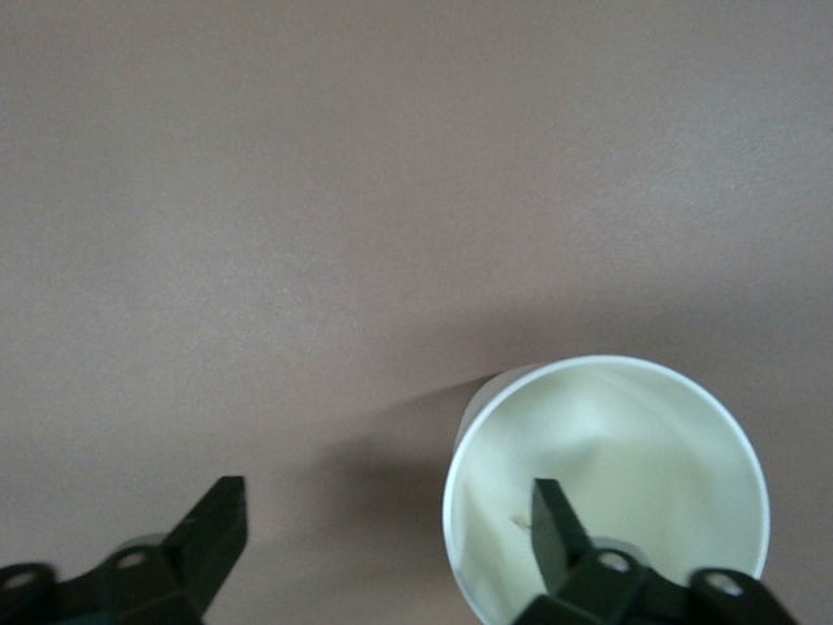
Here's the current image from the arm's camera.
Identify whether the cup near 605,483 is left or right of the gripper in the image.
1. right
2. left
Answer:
1
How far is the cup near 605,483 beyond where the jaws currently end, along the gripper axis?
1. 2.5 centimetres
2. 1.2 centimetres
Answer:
1
